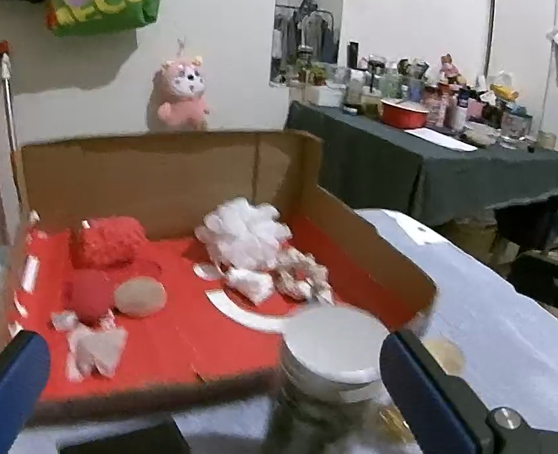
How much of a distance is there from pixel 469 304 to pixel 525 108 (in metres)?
1.688

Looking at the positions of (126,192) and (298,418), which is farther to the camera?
(126,192)

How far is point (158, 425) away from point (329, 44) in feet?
4.943

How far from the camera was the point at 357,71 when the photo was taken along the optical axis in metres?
1.390

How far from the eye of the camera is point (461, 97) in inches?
54.61

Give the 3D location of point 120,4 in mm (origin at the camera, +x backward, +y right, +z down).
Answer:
(-886, -401, -593)

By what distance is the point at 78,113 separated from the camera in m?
1.127

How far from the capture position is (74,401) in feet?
0.710

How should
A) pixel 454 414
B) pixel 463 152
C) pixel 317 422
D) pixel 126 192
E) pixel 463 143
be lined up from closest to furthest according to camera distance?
pixel 454 414 → pixel 317 422 → pixel 126 192 → pixel 463 152 → pixel 463 143

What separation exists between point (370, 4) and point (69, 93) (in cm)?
120.2

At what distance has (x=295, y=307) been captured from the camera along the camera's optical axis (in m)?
0.403

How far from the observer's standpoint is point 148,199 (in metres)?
0.455

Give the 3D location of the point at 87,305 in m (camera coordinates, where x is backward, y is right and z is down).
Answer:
(-0.322, -0.167, 0.071)

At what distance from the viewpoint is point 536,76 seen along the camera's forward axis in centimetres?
160.6

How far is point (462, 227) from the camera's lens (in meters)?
1.506

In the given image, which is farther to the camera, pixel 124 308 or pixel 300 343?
pixel 124 308

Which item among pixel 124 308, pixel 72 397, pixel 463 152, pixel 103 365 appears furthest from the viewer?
pixel 463 152

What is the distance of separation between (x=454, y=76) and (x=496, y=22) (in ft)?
1.814

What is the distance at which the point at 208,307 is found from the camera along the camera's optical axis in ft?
1.252

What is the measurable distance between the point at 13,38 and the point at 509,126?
1738 mm

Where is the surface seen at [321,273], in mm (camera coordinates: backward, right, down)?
(-411, 45, 48)

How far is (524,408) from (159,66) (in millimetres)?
1282

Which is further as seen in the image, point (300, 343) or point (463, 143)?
point (463, 143)
